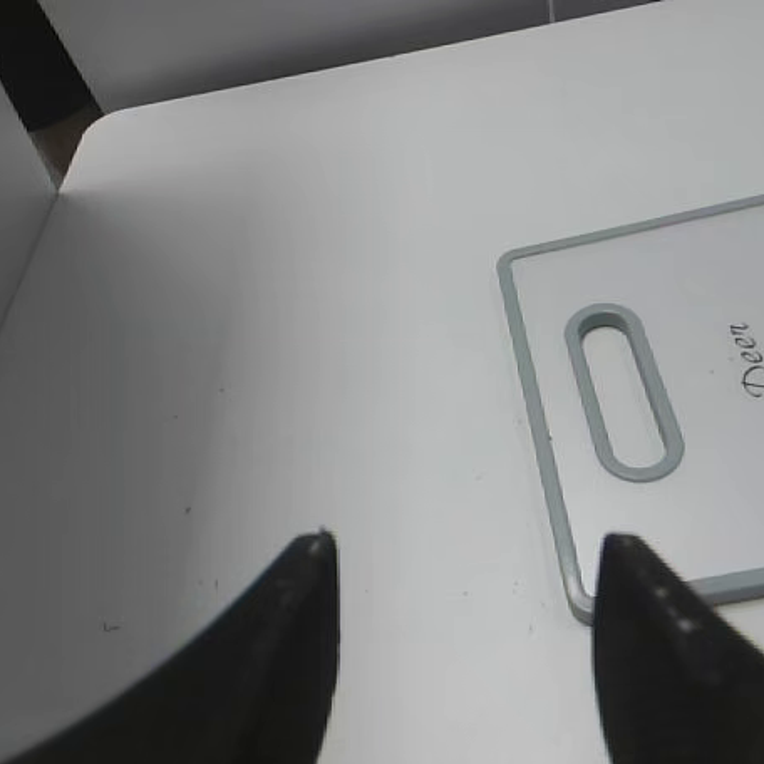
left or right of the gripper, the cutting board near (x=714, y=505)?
right

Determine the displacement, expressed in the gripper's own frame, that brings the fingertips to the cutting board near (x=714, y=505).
right: 0.110 m, down: 0.104 m, forward: 0.214 m

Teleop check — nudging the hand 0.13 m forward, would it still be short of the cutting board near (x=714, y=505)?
yep

